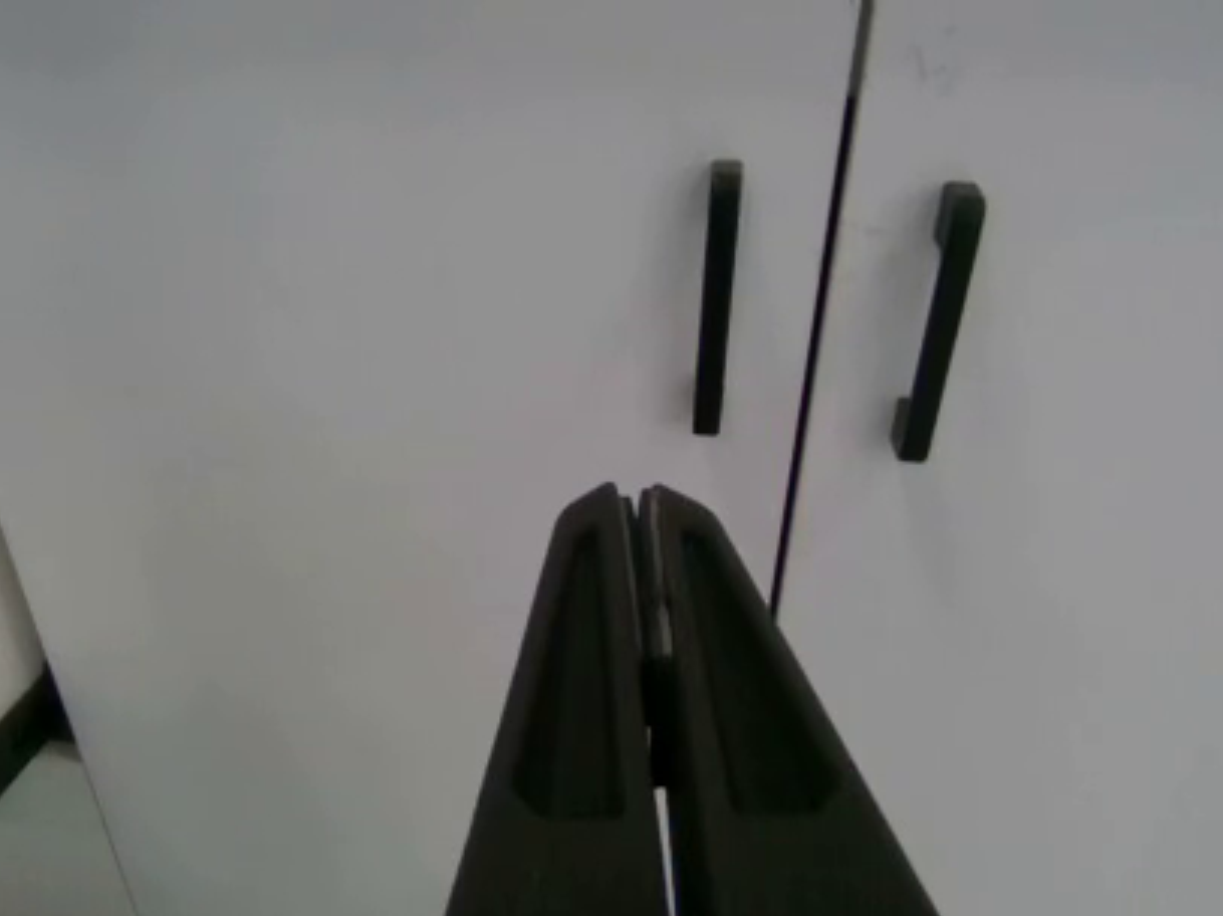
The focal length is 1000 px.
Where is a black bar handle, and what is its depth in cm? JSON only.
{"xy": [965, 206], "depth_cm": 36.2}
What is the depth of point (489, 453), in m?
0.460
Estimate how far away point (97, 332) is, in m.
0.447
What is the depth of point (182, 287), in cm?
43.0
